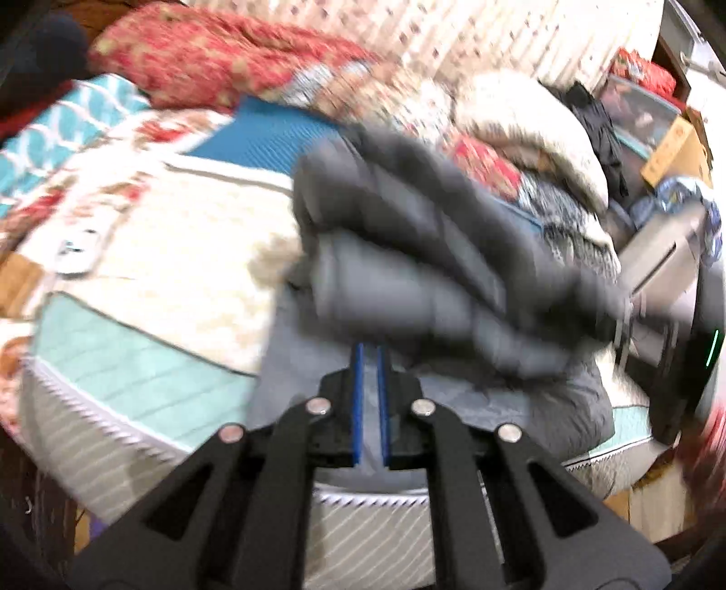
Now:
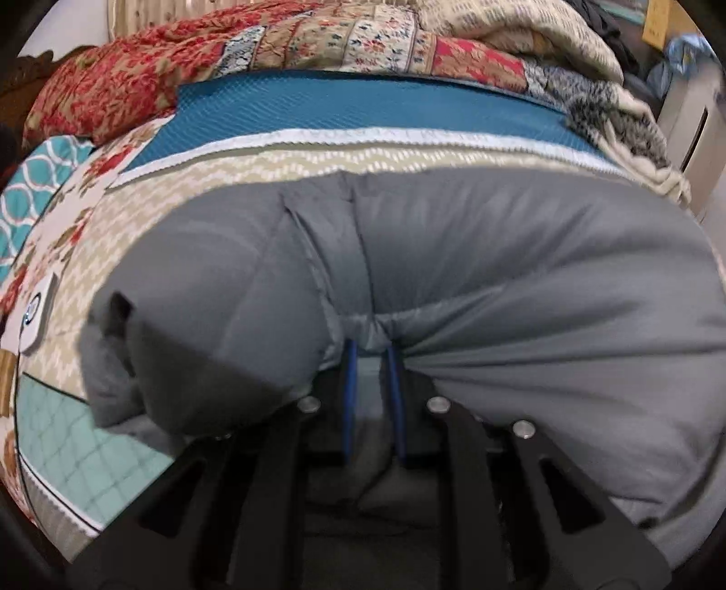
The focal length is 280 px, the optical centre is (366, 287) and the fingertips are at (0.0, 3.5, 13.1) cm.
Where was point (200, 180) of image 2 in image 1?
[263, 209]
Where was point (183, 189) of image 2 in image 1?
[249, 211]
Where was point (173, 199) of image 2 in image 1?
[241, 215]
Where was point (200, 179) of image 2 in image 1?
[263, 207]
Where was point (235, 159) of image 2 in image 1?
[290, 201]
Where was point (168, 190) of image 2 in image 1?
[234, 202]
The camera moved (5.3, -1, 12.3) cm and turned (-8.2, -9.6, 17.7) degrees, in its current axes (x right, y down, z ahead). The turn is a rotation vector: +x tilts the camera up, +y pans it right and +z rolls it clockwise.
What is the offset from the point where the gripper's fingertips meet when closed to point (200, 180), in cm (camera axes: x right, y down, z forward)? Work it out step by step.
Match in image 1: (263, 209)
Lens distortion: too large to triangulate
Depth by eye ≈ 23.0 cm
Right of the camera ≈ -16.6 cm
Down from the camera ≈ -10.7 cm
From the fingertips = (right, down, depth) − fingertips = (-16.6, -10.7, 23.0) − (0.0, 3.5, 13.1) = (-16.6, -14.2, 9.9) cm
Would closing now pinch that exact spot? no
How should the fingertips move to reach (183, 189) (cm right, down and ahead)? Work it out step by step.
Match in image 1: (249, 211)
Lens distortion: too large to triangulate
Depth by eye ≈ 22.3 cm
Right of the camera ≈ -18.3 cm
Down from the camera ≈ -9.7 cm
From the fingertips = (right, down, depth) − fingertips = (-18.3, -9.7, 22.3) − (0.0, 3.5, 13.1) = (-18.3, -13.2, 9.2) cm
Would closing now pinch that exact spot? no
